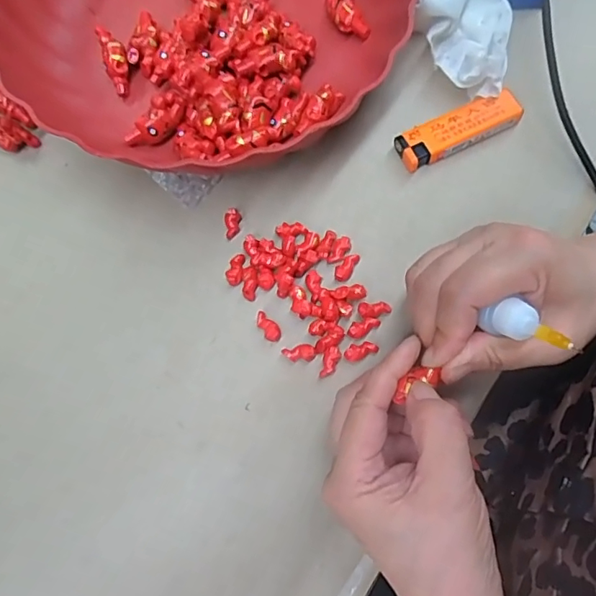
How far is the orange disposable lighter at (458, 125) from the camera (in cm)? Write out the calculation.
Endpoints: (399, 157), (518, 102)
Physical span ≈ 8.2 cm
Apparent span = √((518 - 399)² + (157 - 102)²) = 131 px
Focal length ≈ 500 px
Distance from the camera = focal length · physical span / apparent span = 500 · 8.2 / 131 = 31.3 cm
